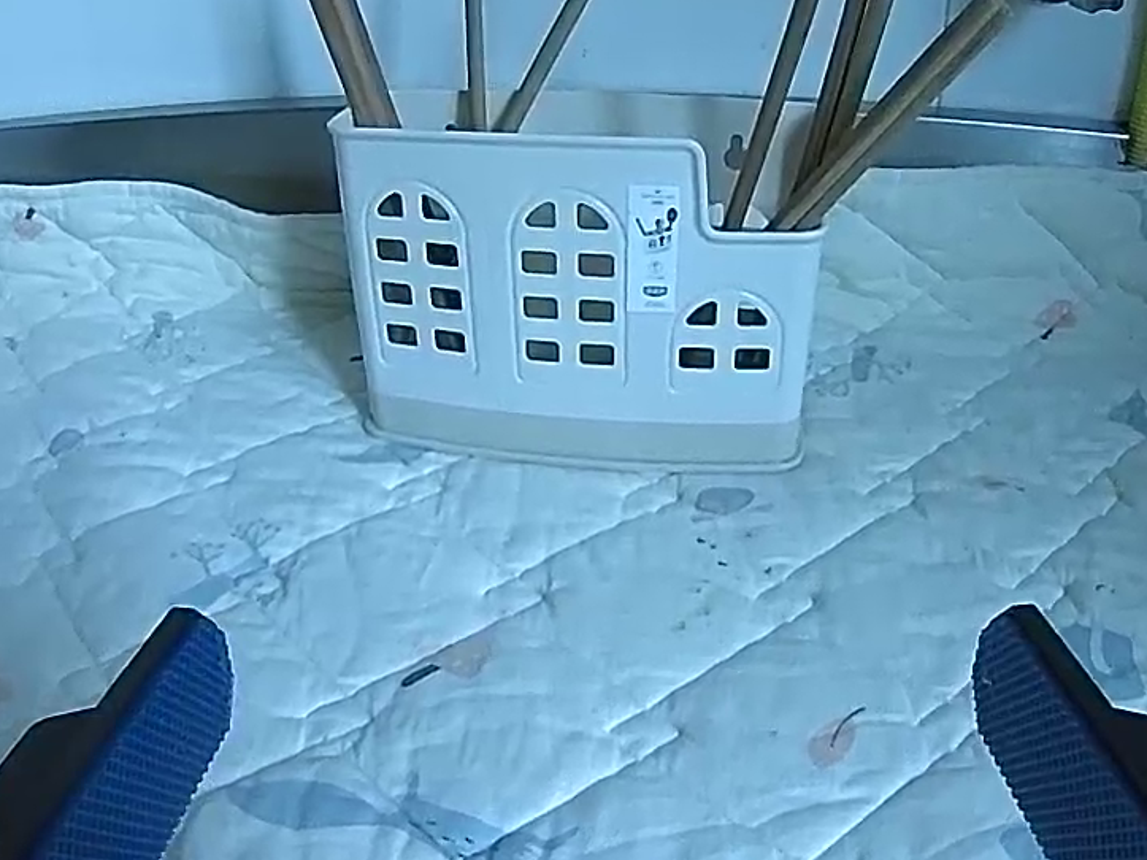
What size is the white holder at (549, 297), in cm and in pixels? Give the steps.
Actual span: about 18.6 cm
Opposite edges: (352, 280), (811, 315)
Span in the image = sqrt((811 - 352)^2 + (315 - 280)^2) = 460 px
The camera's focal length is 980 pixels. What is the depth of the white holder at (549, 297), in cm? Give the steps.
Distance from the camera = focal length * actual span / span in the image = 980 * 18.6 / 460 = 39.6 cm
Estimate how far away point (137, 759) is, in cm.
7.7
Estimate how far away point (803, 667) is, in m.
0.305
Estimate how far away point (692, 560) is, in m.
0.354
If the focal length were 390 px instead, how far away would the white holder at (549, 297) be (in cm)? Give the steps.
Distance from the camera = focal length * actual span / span in the image = 390 * 18.6 / 460 = 15.8 cm
